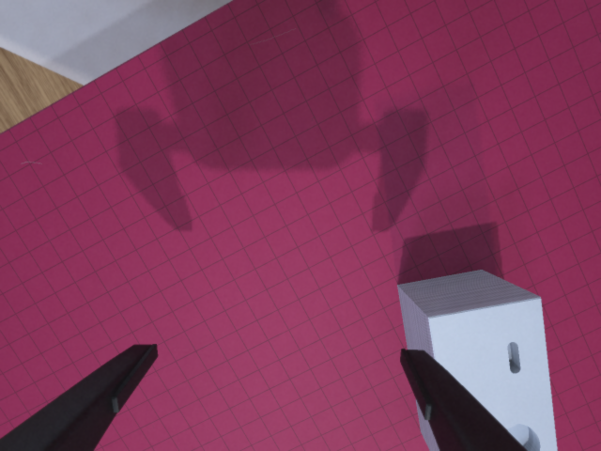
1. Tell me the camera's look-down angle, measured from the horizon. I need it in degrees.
83
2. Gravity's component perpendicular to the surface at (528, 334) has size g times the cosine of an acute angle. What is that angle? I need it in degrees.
0
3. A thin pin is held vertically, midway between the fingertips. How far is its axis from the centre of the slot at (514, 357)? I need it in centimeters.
10
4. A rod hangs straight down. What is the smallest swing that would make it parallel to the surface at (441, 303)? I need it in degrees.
0
